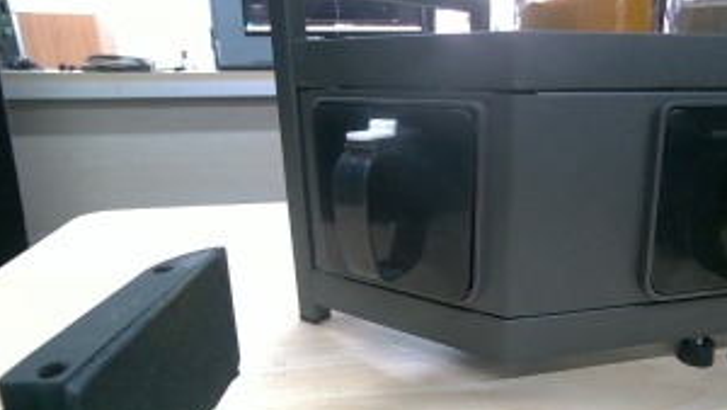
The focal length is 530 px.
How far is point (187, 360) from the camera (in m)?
0.079
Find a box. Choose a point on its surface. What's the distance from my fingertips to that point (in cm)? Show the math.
Where the fingertips would meet: at (479, 261), depth ≈ 11.2 cm
Box: at (573, 183), depth ≈ 19.4 cm
Ahead = object depth - fingertip depth = 19.4 - 11.2 = 8.2 cm
Right of the fingertips ≈ 4.3 cm
Down from the fingertips ≈ -2.4 cm
Distance = sqrt(ahead^2 + right^2 + down^2) = sqrt(8.2^2 + 4.3^2 + (-2.4)^2) = 9.6 cm
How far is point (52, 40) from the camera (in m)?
3.408
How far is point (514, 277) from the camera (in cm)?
20.0
